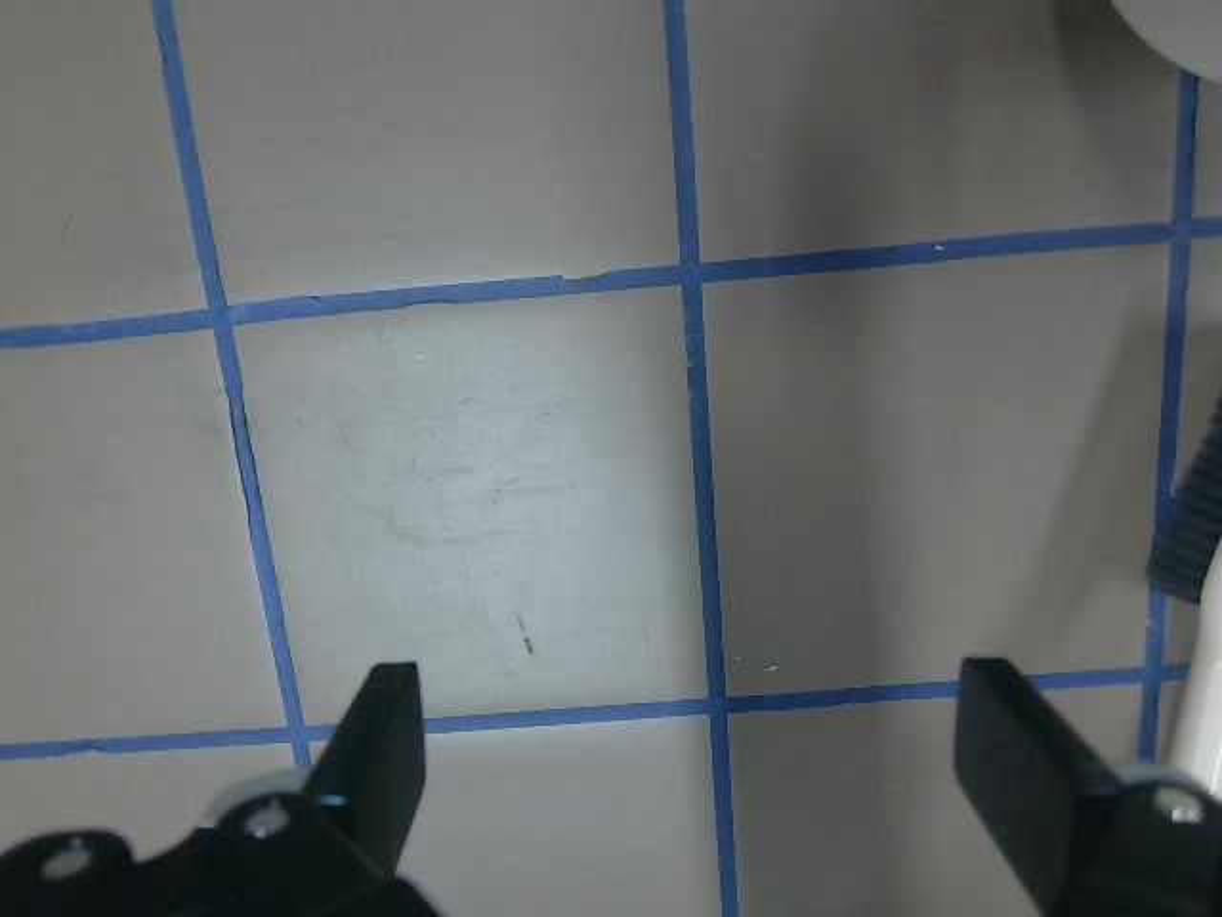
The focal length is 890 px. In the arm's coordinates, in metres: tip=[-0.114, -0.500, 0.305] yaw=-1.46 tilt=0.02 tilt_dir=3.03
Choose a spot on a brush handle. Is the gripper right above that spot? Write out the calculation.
Brush handle: pixel (1194, 730)
Going straight down, the gripper lands at: (664, 398)
Error right in the picture: about 0.260 m
Error up in the picture: about -0.164 m
Picture right, in the arm's axes = (cos(yaw), sin(yaw)) = (cos(-1.46), sin(-1.46)) = (0.111, -0.994)
Picture up, in the arm's axes = (-sin(yaw), cos(yaw)) = (0.994, 0.111)
Move = error right * picture right + error up * picture up = 0.260 * (0.111, -0.994) + (-0.164) * (0.994, 0.111) = (-0.134, -0.277) m
New position = tip + move = (-0.114, -0.500) + (-0.134, -0.277) = (-0.248, -0.777) m
Length of the move = sqrt((-0.134)^2 + (-0.277)^2) = 0.308 m
Lined up (within 0.02 m)? 0.308 >= 0.02, so no
